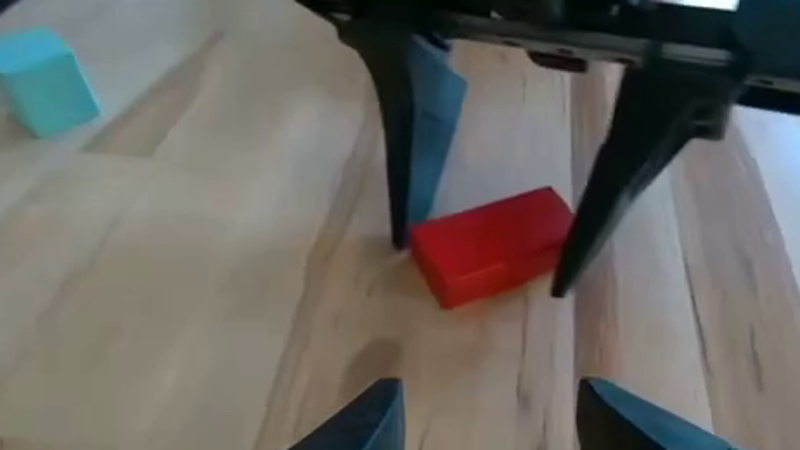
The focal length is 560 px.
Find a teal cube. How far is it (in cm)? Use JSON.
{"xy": [40, 78], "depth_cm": 23.0}
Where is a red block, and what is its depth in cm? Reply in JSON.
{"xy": [490, 246], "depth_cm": 20.1}
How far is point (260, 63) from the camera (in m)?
0.29
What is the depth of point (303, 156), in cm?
24.8
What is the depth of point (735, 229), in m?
0.23
